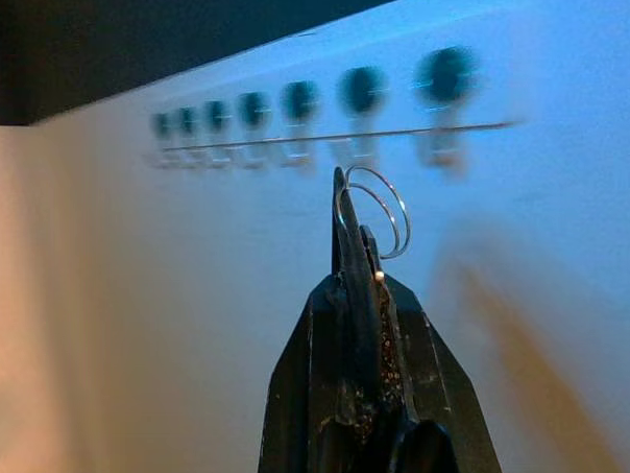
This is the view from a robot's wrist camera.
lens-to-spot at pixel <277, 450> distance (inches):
2.5
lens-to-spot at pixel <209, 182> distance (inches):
12.1
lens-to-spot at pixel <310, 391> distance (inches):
2.8
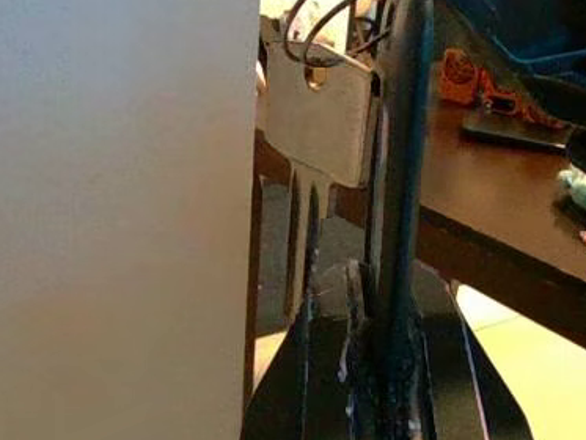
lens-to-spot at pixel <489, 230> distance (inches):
24.8
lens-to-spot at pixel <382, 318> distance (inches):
3.1
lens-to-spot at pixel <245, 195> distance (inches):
29.8
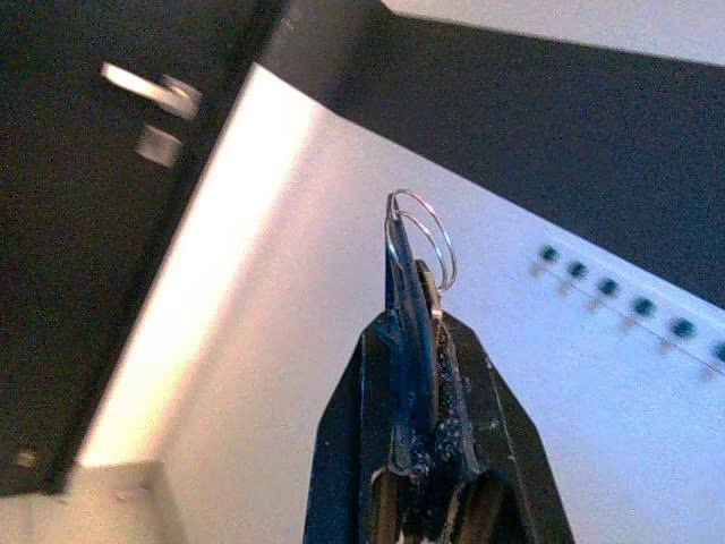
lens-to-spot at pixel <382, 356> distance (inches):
3.3
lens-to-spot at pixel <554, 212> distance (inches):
24.3
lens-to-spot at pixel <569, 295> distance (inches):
22.7
